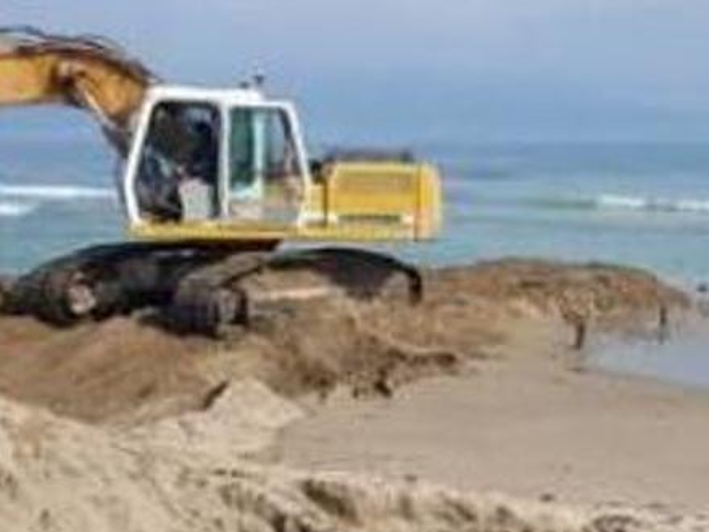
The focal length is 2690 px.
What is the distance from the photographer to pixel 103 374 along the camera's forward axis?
1929 cm

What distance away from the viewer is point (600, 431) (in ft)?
57.9

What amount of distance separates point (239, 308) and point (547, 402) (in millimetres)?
2637

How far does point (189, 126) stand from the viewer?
71.5 feet

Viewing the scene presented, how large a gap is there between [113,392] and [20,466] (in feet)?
24.0

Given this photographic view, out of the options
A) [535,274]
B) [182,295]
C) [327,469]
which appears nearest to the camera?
[327,469]

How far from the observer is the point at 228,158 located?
71.2 feet

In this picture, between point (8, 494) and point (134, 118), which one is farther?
point (134, 118)

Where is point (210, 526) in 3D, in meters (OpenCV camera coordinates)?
(-0.60, 1.08, 11.17)

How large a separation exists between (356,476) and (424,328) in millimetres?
9953

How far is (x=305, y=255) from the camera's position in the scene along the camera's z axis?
2181 centimetres

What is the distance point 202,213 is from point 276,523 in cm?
1058

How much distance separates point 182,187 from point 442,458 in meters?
6.53

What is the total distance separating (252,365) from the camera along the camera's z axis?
19.0m

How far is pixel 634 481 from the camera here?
1524 centimetres

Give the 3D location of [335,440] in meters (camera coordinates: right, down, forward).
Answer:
(-0.11, 1.06, 16.30)

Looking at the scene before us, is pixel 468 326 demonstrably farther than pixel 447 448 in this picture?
Yes

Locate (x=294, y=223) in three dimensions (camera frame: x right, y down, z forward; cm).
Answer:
(-49, -35, 2188)

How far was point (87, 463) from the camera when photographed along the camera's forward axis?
37.0ft

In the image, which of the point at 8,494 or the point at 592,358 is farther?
the point at 592,358

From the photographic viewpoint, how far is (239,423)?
1658 cm

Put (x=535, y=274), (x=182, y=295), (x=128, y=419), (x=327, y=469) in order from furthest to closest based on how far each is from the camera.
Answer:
1. (x=535, y=274)
2. (x=182, y=295)
3. (x=128, y=419)
4. (x=327, y=469)

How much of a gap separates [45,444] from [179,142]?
10.6 m
